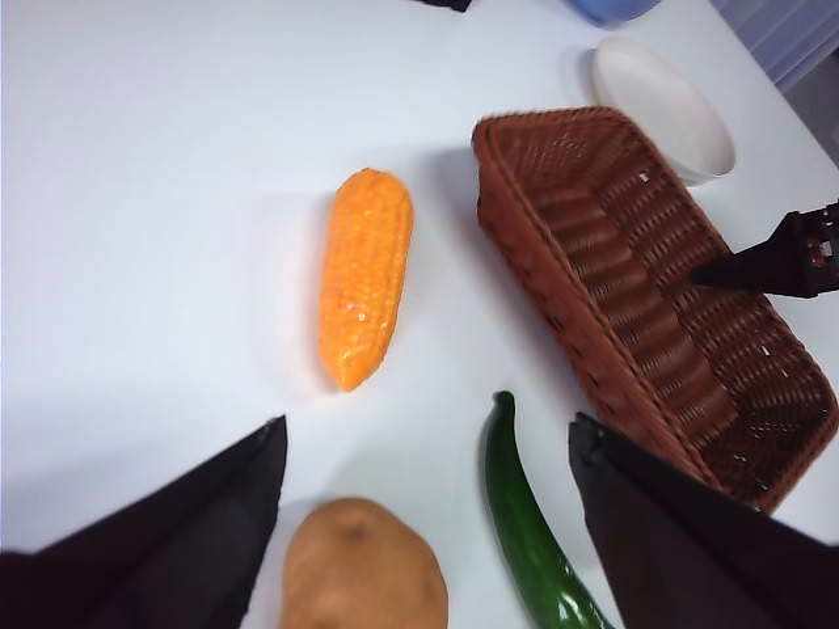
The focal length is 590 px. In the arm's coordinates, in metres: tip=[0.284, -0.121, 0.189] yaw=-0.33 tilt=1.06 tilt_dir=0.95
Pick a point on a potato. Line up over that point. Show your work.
Potato: pixel (365, 570)
Going straight down, the gripper lands at: (281, 563)
Offset right in the image ≈ 0.025 m
Offset up in the image ≈ -0.005 m
Image right, in the arm's axes = (cos(yaw), sin(yaw)) = (cos(-0.33), sin(-0.33)) = (0.946, -0.324)
Image up, in the arm's axes = (-sin(yaw), cos(yaw)) = (0.324, 0.946)
Move = offset right · image right + offset up · image up = 0.025 · (0.946, -0.324) + (-0.005) · (0.324, 0.946) = (0.022, -0.013) m
Target = tip + move = (0.284, -0.121) + (0.022, -0.013) = (0.306, -0.134) m
Length of the move = √(0.022² + (-0.013)²) = 0.026 m
Lined up before the move (within 0.02 m)? 0.026 ≥ 0.02, so no
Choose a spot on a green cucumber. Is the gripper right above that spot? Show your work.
Green cucumber: pixel (531, 537)
Going straight down, the gripper lands at: (281, 563)
Offset right in the image ≈ 0.127 m
Offset up in the image ≈ 0.029 m
Image right, in the arm's axes = (cos(yaw), sin(yaw)) = (cos(-0.33), sin(-0.33)) = (0.946, -0.324)
Image up, in the arm's axes = (-sin(yaw), cos(yaw)) = (0.324, 0.946)
Move = offset right · image right + offset up · image up = 0.127 · (0.946, -0.324) + 0.029 · (0.324, 0.946) = (0.130, -0.014) m
Target = tip + move = (0.284, -0.121) + (0.130, -0.014) = (0.414, -0.135) m
Length of the move = √(0.130² + (-0.014)²) = 0.131 m
Lined up (within 0.02 m)? 0.131 ≥ 0.02, so no
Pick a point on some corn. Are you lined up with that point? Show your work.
Corn: pixel (365, 275)
Going straight down, the gripper lands at: (281, 563)
Offset right in the image ≈ 0.022 m
Offset up in the image ≈ 0.141 m
Image right, in the arm's axes = (cos(yaw), sin(yaw)) = (cos(-0.33), sin(-0.33)) = (0.946, -0.324)
Image up, in the arm's axes = (-sin(yaw), cos(yaw)) = (0.324, 0.946)
Move = offset right · image right + offset up · image up = 0.022 · (0.946, -0.324) + 0.141 · (0.324, 0.946) = (0.066, 0.126) m
Target = tip + move = (0.284, -0.121) + (0.066, 0.126) = (0.350, 0.005) m
Length of the move = √(0.066² + 0.126²) = 0.142 m
Lined up (within 0.02 m)? 0.142 ≥ 0.02, so no
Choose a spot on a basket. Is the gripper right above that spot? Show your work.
Basket: pixel (616, 302)
Going straight down, the gripper lands at: (281, 563)
Offset right in the image ≈ 0.225 m
Offset up in the image ≈ 0.208 m
Image right, in the arm's axes = (cos(yaw), sin(yaw)) = (cos(-0.33), sin(-0.33)) = (0.946, -0.324)
Image up, in the arm's axes = (-sin(yaw), cos(yaw)) = (0.324, 0.946)
Move = offset right · image right + offset up · image up = 0.225 · (0.946, -0.324) + 0.208 · (0.324, 0.946) = (0.280, 0.124) m
Target = tip + move = (0.284, -0.121) + (0.280, 0.124) = (0.564, 0.003) m
Length of the move = √(0.280² + 0.124²) = 0.306 m
Lined up (within 0.02 m)? 0.306 ≥ 0.02, so no
